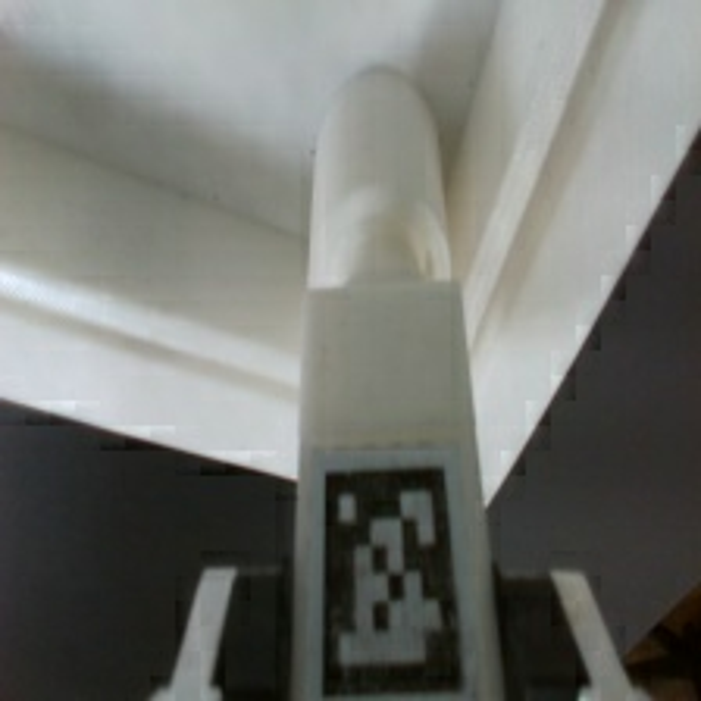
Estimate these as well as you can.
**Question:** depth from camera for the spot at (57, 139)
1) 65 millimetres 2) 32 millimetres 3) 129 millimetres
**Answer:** 3

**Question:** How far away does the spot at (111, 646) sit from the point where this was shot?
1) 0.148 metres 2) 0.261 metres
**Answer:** 2

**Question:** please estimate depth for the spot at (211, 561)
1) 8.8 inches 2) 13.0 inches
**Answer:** 1

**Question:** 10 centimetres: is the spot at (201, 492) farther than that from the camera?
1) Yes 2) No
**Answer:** 1

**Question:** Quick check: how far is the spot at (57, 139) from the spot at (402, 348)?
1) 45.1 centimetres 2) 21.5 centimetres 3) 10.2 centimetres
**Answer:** 3

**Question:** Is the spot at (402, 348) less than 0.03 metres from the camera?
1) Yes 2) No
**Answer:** 2

